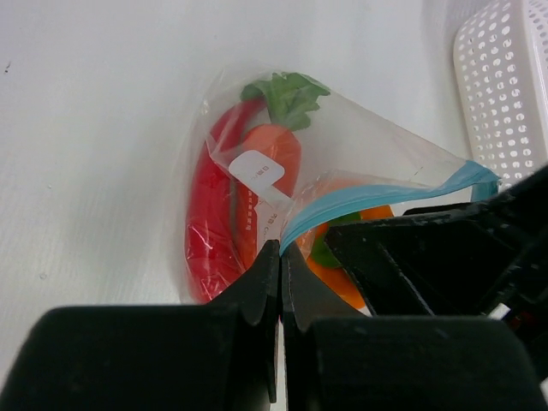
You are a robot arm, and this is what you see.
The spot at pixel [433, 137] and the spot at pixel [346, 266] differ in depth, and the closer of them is the spot at pixel [346, 266].
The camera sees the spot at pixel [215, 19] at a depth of 23.9 cm.
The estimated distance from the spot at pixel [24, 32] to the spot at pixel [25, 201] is 9.4 cm.
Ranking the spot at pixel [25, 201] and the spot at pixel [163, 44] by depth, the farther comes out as the spot at pixel [163, 44].
